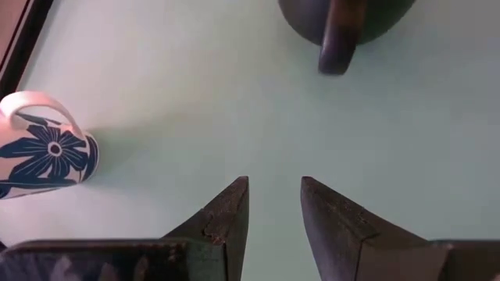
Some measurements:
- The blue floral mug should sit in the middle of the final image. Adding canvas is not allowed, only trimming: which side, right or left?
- Right
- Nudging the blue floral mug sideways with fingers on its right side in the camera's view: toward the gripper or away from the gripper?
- Away from the gripper
